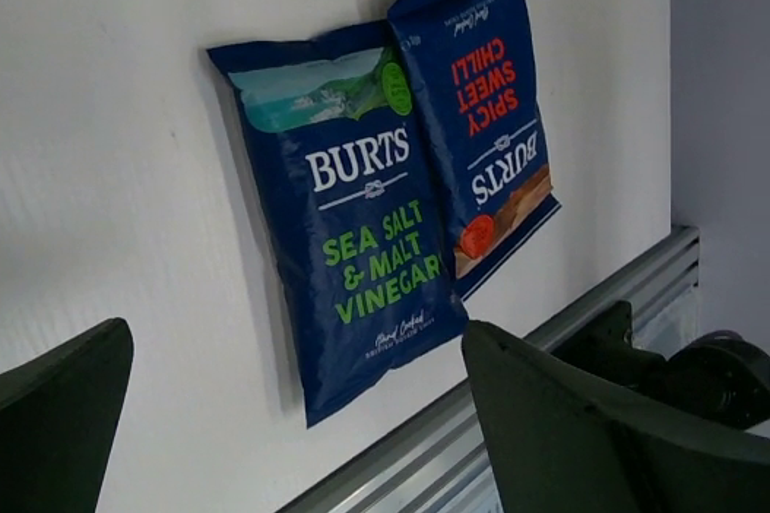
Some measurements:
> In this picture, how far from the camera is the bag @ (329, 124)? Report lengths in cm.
Close to 27.9 cm.
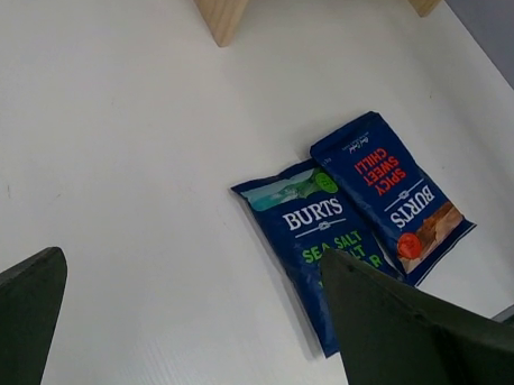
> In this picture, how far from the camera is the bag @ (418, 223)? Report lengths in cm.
Close to 50.3 cm.
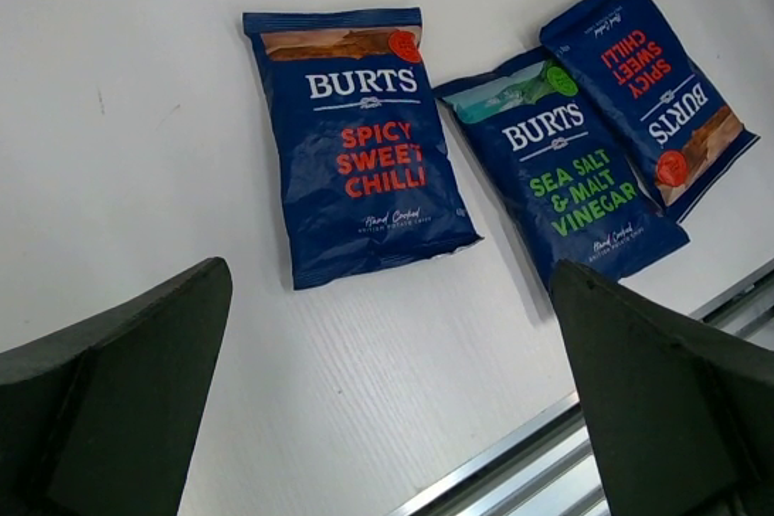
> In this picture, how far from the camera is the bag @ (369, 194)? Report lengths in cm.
Close to 36.5 cm.
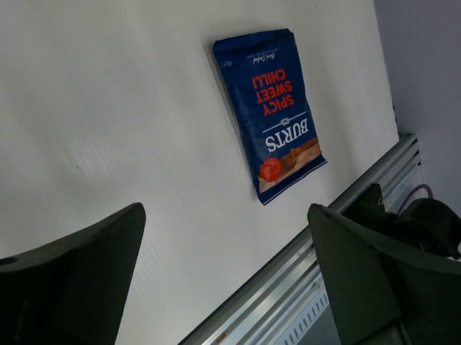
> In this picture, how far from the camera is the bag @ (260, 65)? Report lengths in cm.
Close to 32.9 cm.
